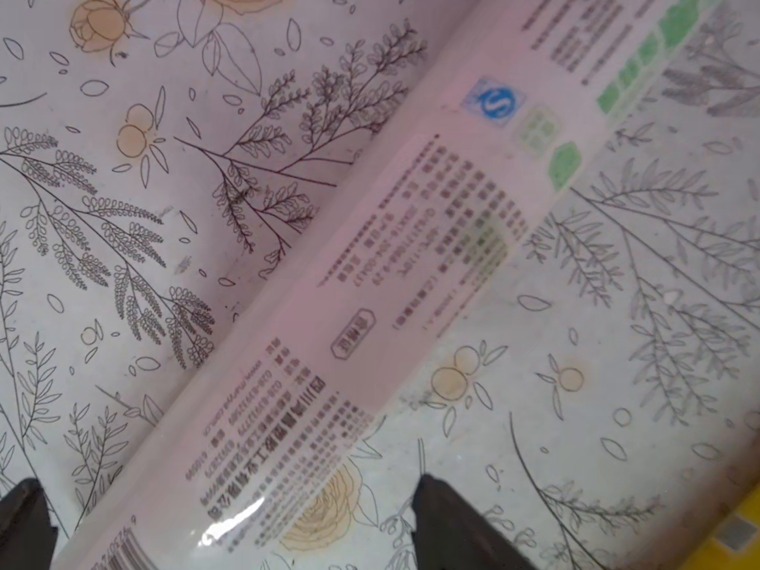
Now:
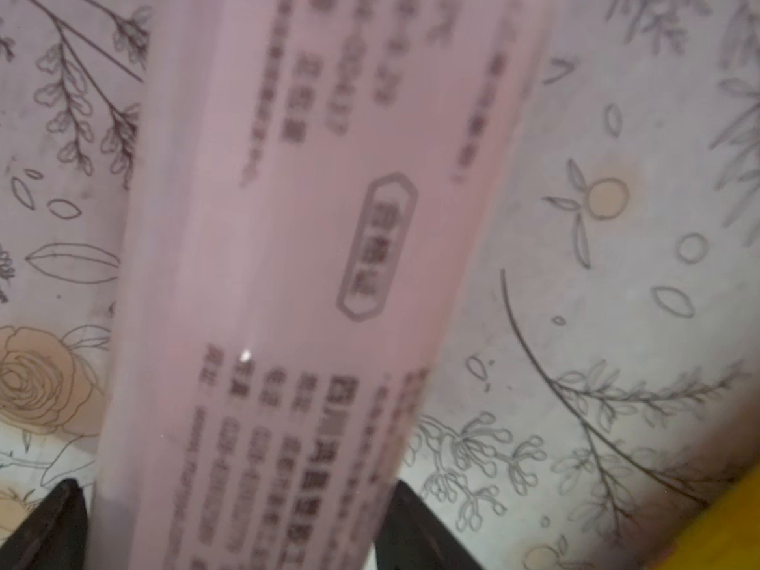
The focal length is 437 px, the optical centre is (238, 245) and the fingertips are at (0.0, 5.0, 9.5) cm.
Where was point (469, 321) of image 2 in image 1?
[488, 441]
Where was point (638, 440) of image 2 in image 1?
[597, 542]
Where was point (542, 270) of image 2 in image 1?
[534, 416]
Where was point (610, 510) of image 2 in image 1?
out of view
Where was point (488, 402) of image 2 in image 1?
[499, 498]
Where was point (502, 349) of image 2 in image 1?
[509, 463]
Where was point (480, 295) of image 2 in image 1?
[495, 424]
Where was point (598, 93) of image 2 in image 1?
[565, 320]
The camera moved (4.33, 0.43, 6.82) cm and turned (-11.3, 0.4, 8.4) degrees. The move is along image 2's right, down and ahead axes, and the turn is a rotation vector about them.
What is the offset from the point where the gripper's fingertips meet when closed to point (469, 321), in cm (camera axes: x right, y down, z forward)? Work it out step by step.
Same point in image 1: (488, 441)
Lens distortion: small
Corrected for the turn = (488, 441) rotated by (11.3, -0.4, -8.4) degrees = (488, 309)
Parallax in x = 488 - 469 = 19 px
Pixels from centre = 488 - 238 = 250 px
Depth = (focal length * move right - pixels from centre * move ahead) / parallax = (437 * 4.33 - 250 * 6.82) / 19 = (1892.21 - 1705) / 19 = 187.21 / 19 = 9.9 cm
Right of the camera = (x - centre x) * depth / focal length = (469 - 238) * 9.9 / 437 = 5.2 cm
Down from the camera = (y - centre y) * depth / focal length = (321 - 245) * 9.9 / 437 = 1.7 cm
Offset = (right, down, depth) - fingertips = (5.2, 1.7, 9.9) - (0.0, 5.0, 9.5) = (5.2, -3.3, 0.4) cm
Between the fingers? no
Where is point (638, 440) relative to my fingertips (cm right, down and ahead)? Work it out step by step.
Same point in image 1: (597, 542)
Lens distortion: small, but non-square pixels can throw off triangulation
Estimated depth ~ 10.2 cm
Right of the camera ~ 9.4 cm
Down from the camera ~ 4.2 cm
Offset = (right, down, depth) - fingertips = (9.4, 4.2, 10.2) - (0.0, 5.0, 9.5) = (9.4, -0.8, 0.7) cm
Between the fingers? no
